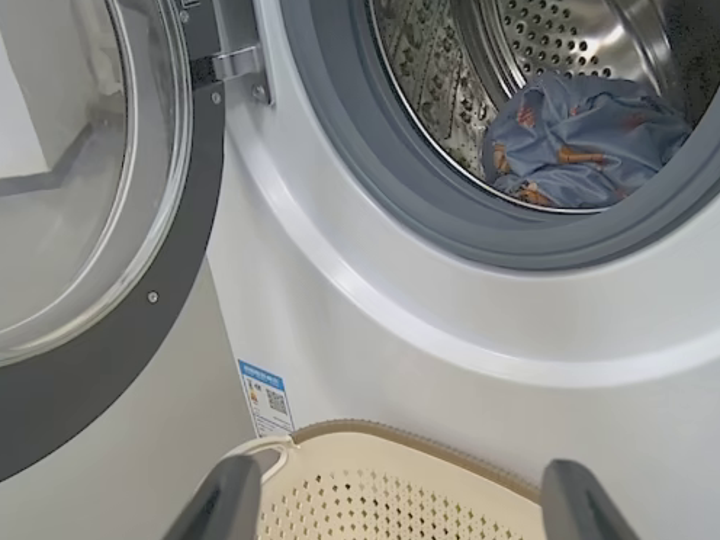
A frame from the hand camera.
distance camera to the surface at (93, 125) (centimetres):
47.4
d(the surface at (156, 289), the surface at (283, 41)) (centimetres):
19.8
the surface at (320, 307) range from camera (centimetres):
58.7
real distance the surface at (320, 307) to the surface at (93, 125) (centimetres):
21.6
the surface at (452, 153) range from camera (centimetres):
58.1
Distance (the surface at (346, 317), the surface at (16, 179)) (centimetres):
25.2
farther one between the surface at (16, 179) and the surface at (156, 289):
surface at (156, 289)
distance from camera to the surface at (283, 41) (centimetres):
52.1
